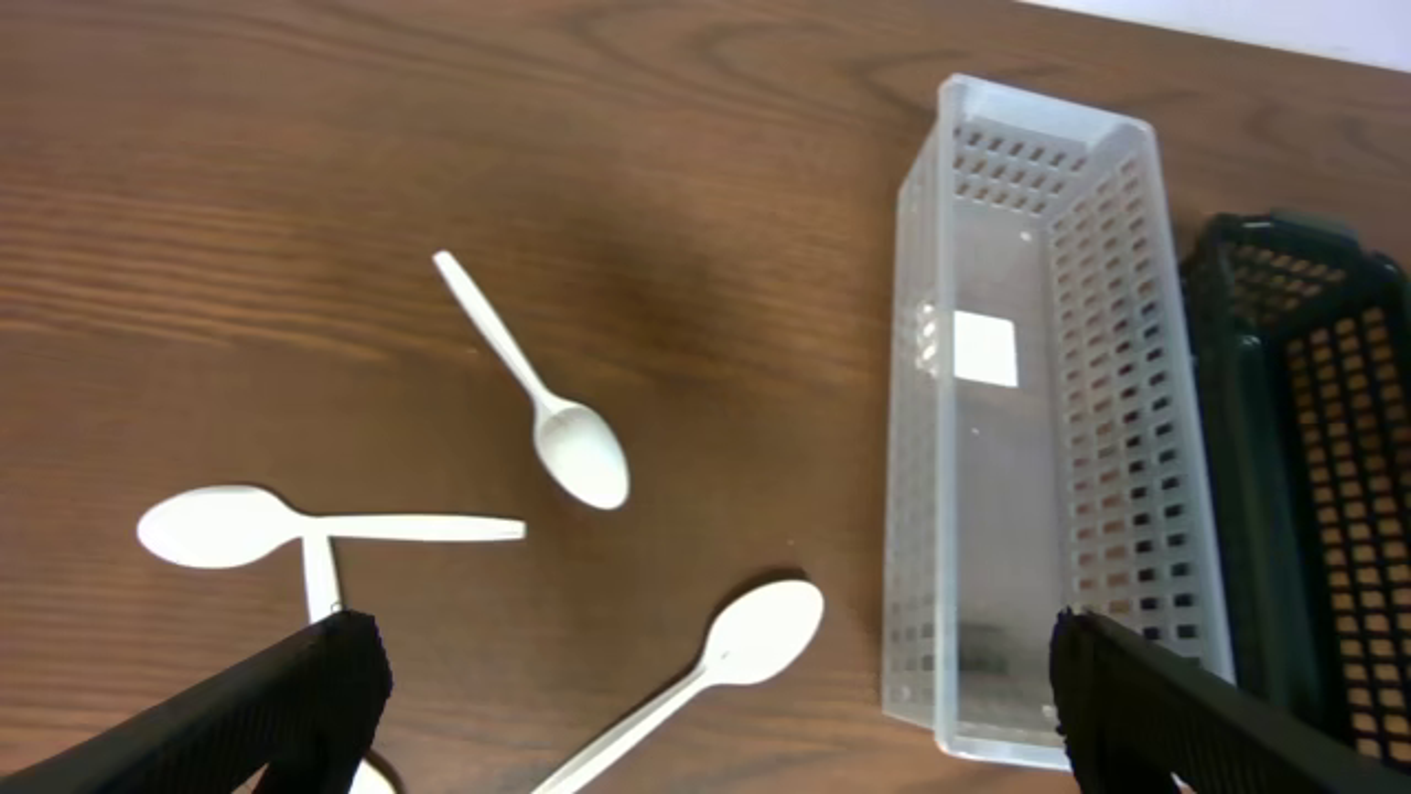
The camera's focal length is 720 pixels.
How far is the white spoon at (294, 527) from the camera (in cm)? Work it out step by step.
True size: about 16.9 cm
Endpoints: (139, 527), (523, 527)
Size in the image = 523 - 139 = 384 px
Depth = focal length * true size / size in the image = 720 * 16.9 / 384 = 31.7 cm
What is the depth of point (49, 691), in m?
0.292
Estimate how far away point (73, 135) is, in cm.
38.0
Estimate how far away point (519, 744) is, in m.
0.316
